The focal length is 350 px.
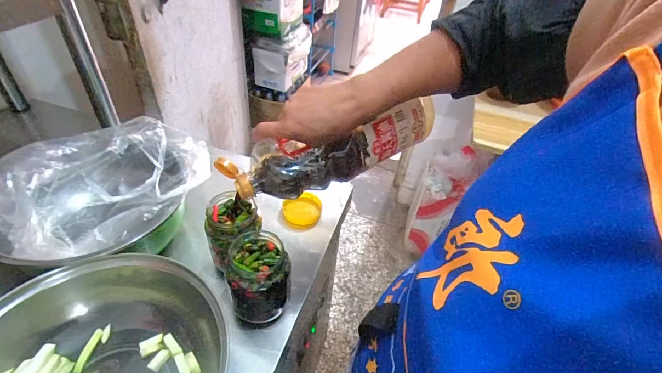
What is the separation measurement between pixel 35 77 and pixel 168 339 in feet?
2.56

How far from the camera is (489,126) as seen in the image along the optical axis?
1048 millimetres

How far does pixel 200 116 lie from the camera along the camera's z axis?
1.16 m

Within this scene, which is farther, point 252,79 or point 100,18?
point 252,79

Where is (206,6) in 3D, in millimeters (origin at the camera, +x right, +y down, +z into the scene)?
(-400, -579, 1136)

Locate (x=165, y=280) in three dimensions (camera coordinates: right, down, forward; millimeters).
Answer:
(-211, 119, 451)

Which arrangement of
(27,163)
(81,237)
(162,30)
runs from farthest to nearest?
1. (162,30)
2. (81,237)
3. (27,163)

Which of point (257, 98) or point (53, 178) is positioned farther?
point (257, 98)

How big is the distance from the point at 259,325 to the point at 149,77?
650 mm

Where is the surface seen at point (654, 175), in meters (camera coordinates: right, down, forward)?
(0.141, -0.005, 0.154)

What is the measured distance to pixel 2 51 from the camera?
77.2 cm

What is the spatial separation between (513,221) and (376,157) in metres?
0.28

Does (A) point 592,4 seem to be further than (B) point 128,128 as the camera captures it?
No

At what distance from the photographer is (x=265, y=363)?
18.03 inches

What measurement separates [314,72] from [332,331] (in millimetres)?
1902

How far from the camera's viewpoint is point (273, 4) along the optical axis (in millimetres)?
1680

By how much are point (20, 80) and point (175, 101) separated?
33.6 centimetres

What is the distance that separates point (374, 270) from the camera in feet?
5.00

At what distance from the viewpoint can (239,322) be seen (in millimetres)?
476

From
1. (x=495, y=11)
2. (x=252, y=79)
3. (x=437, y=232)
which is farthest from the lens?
(x=252, y=79)

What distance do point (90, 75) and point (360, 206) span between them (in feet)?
4.48

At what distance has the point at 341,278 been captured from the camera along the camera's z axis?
4.882 ft

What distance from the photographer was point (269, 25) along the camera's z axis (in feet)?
5.70
